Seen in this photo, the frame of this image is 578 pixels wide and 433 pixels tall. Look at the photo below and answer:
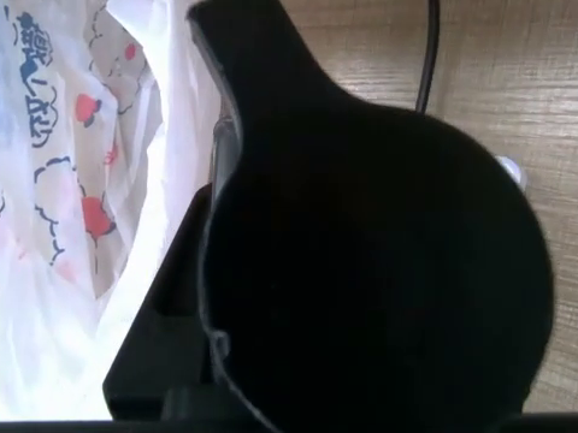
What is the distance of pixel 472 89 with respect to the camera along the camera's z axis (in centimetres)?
19.0

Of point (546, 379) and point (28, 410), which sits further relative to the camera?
point (28, 410)

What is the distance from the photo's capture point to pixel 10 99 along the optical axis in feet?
0.859

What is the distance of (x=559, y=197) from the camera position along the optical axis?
0.175m

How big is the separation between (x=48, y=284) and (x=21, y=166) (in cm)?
9.2

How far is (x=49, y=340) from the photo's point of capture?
275 millimetres

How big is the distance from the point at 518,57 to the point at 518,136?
3.5 centimetres

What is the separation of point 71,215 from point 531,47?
1.043 ft

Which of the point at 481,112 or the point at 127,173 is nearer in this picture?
the point at 481,112

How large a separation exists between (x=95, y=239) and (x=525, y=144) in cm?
29.7

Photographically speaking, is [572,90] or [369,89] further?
[369,89]

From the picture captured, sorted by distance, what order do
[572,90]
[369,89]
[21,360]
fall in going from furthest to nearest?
[21,360], [369,89], [572,90]

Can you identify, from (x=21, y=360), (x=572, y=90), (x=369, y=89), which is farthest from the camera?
(x=21, y=360)

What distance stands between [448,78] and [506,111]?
3.0cm

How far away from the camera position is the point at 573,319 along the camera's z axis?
0.565 feet

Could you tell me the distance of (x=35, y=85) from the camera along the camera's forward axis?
27.8 centimetres

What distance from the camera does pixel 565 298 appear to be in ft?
0.569

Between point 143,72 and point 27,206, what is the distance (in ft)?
0.444

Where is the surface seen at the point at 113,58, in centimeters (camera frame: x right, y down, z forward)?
(-13.9, -12.6, 30.0)

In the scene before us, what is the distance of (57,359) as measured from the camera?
0.899 feet

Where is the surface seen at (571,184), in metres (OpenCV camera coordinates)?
(0.115, -0.013, 0.173)

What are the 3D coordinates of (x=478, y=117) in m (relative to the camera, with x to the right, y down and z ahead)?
(0.086, -0.046, 0.189)

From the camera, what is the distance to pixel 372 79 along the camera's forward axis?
0.693 ft
